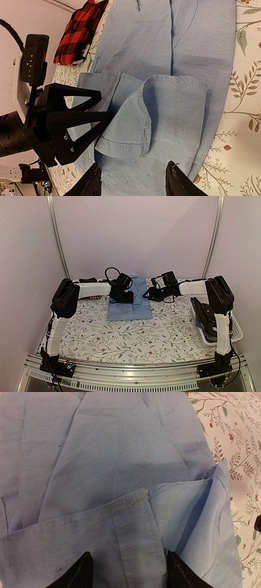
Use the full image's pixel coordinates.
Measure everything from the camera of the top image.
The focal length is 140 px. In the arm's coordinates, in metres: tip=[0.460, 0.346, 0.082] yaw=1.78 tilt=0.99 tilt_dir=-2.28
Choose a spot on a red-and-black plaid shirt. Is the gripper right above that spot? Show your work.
Red-and-black plaid shirt: pixel (79, 30)
Spot straight below the gripper: (168, 158)
Error right in the picture ≈ -0.230 m
Error up in the picture ≈ 0.312 m
Picture right, in the arm's axes = (cos(yaw), sin(yaw)) = (cos(1.78), sin(1.78)) = (-0.208, 0.978)
Picture up, in the arm's axes = (-sin(yaw), cos(yaw)) = (-0.978, -0.208)
Move = error right × picture right + error up × picture up = -0.230 × (-0.208, 0.978) + 0.312 × (-0.978, -0.208) = (-0.257, -0.290) m
Goal = tip + move = (0.460, 0.346) + (-0.257, -0.290) = (0.203, 0.056) m
Distance to move = √((-0.257)² + (-0.290)²) = 0.387 m
Lined up (within 0.02 m)? 0.387 ≥ 0.02, so no
